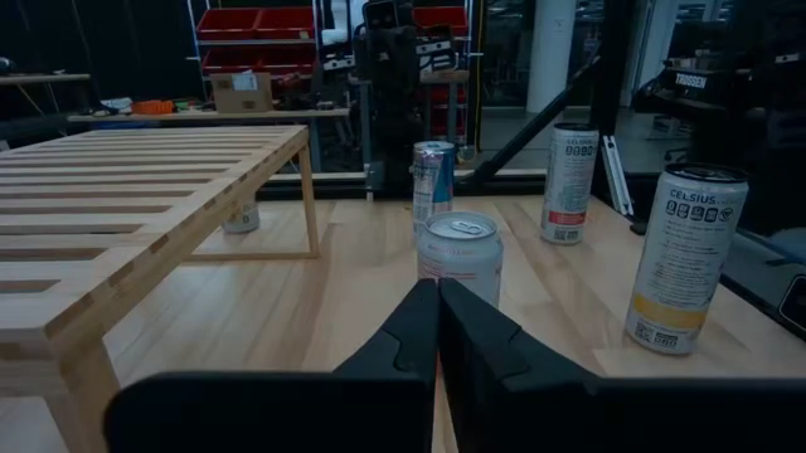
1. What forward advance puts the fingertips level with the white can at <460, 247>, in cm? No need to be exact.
about 17 centimeters
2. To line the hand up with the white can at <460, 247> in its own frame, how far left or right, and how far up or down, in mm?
27 millimeters to the right, then 53 millimeters down
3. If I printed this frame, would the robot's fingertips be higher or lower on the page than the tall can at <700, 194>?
lower
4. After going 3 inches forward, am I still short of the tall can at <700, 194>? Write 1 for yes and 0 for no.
1
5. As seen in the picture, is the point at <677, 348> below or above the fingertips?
below
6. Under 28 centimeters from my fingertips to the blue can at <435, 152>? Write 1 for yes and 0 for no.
0
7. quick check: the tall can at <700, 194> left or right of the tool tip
right
